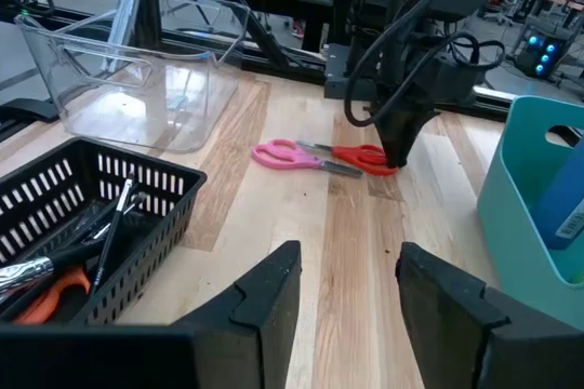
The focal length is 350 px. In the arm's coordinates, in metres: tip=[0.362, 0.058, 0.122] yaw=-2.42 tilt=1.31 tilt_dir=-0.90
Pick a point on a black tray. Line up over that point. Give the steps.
Black tray: pixel (29, 210)
Going straight down, the gripper lands: below the picture
Error right in the picture: about -0.193 m
Error up in the picture: about 0.110 m
Picture right, in the arm's axes = (cos(yaw), sin(yaw)) = (cos(-2.42), sin(-2.42)) = (-0.751, -0.661)
Picture up, in the arm's axes = (-sin(yaw), cos(yaw)) = (0.661, -0.751)
Move = error right * picture right + error up * picture up = -0.193 * (-0.751, -0.661) + 0.110 * (0.661, -0.751) = (0.218, 0.045) m
Goal = tip + move = (0.362, 0.058) + (0.218, 0.045) = (0.580, 0.103) m
Length of the move = sqrt(0.218^2 + 0.045^2) = 0.223 m
Already lined up (within 0.02 m)? 0.223 >= 0.02, so no
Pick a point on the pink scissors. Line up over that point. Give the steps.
Pink scissors: pixel (279, 155)
Going straight down, the gripper lands: below the picture
Error right in the picture: about -0.031 m
Error up in the picture: about 0.271 m
Picture right, in the arm's axes = (cos(yaw), sin(yaw)) = (cos(-2.42), sin(-2.42)) = (-0.751, -0.661)
Picture up, in the arm's axes = (-sin(yaw), cos(yaw)) = (0.661, -0.751)
Move = error right * picture right + error up * picture up = -0.031 * (-0.751, -0.661) + 0.271 * (0.661, -0.751) = (0.202, -0.183) m
Goal = tip + move = (0.362, 0.058) + (0.202, -0.183) = (0.564, -0.125) m
Length of the move = sqrt(0.202^2 + (-0.183)^2) = 0.273 m
Already lined up (within 0.02 m)? 0.273 >= 0.02, so no
